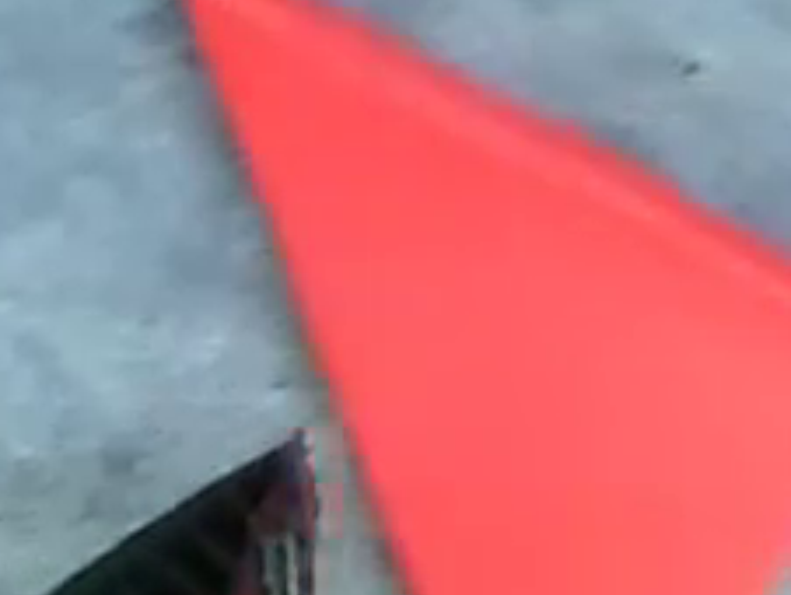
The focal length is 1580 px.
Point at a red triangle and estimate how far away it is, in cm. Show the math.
Location: (614, 407)
Opposite edges: (347, 415), (779, 252)
Size in the image = sqrt((779 - 347)^2 + (415 - 252)^2) = 462 px
True size ≈ 3.9 cm
Depth = focal length * true size / size in the image = 1580 * 3.9 / 462 = 13.3 cm
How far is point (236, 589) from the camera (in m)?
0.110
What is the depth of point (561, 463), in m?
0.137
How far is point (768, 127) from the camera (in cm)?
12.8
